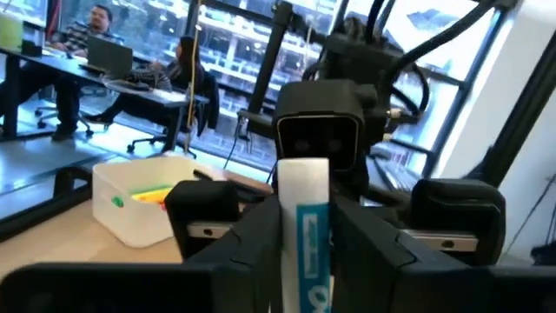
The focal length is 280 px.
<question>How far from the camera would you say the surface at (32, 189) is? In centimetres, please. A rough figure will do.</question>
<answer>Around 183 cm.</answer>
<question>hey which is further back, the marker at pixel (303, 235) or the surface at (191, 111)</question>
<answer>The surface at (191, 111).</answer>
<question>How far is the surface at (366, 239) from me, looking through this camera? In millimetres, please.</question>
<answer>Around 71 mm.</answer>
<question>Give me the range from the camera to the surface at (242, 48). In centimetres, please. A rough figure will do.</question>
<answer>Around 322 cm.</answer>
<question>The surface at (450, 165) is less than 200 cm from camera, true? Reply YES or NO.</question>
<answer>NO.</answer>
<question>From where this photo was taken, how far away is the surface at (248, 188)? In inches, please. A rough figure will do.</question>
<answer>Around 28 in.</answer>
